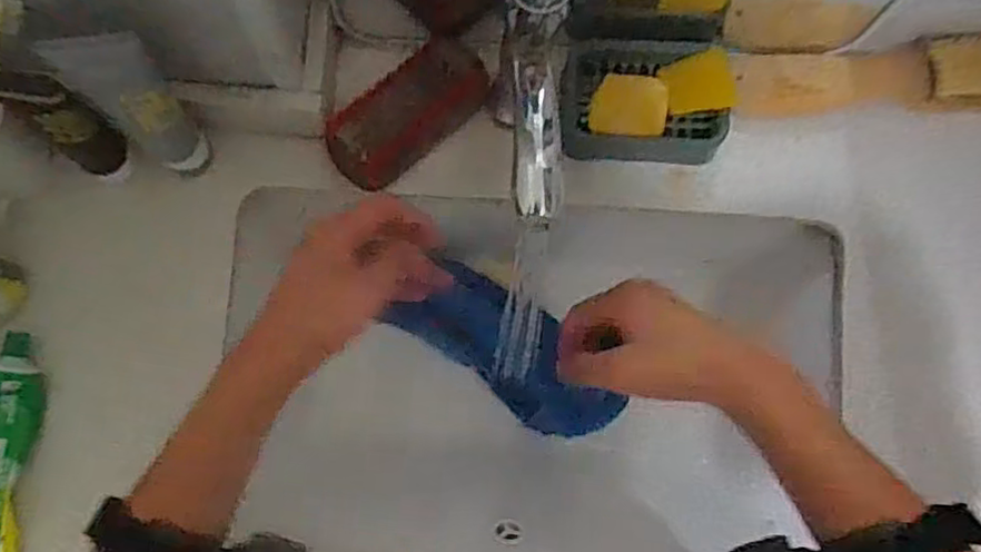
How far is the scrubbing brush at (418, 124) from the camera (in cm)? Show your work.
Opposite edges: (336, 167), (479, 58)
True span across the view ~ 13.6 cm
Span in pixels = sqrt((479 - 336)**2 + (167 - 58)**2) = 180 px
Focal length ~ 740 px
Depth = focal length * true span / span in pixels = 740 * 13.6 / 180 = 55.9 cm
